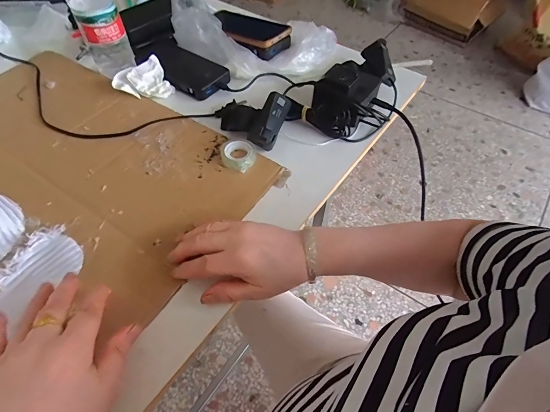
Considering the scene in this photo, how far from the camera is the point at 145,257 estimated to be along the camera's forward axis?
1.171 feet

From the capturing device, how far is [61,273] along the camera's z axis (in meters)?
0.336

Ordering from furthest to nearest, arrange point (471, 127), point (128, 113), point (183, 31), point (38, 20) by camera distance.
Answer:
point (471, 127) > point (38, 20) > point (183, 31) > point (128, 113)

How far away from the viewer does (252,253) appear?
0.312 metres

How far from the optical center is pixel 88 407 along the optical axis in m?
0.227

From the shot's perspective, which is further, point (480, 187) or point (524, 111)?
point (524, 111)

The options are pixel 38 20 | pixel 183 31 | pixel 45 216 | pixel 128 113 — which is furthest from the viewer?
pixel 38 20

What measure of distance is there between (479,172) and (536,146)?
1.313 ft

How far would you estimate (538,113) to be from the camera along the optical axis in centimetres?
171.5

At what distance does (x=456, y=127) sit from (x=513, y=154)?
0.925 ft

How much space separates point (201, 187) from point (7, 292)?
22.1 cm

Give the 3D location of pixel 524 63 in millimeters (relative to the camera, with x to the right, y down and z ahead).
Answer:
(1412, -804, 1906)

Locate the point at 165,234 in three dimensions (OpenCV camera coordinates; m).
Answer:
(-0.123, 0.033, 0.375)

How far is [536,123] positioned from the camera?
169.2 cm

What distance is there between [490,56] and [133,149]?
7.575ft

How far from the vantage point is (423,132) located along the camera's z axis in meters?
1.626

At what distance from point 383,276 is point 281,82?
366mm

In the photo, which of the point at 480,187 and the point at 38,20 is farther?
the point at 480,187

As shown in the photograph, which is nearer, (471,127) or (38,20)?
(38,20)

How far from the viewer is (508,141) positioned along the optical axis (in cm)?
164.2

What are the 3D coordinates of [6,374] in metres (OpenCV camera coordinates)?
(-0.178, 0.112, 0.218)

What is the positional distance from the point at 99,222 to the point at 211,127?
0.664ft

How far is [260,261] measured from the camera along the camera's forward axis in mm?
310
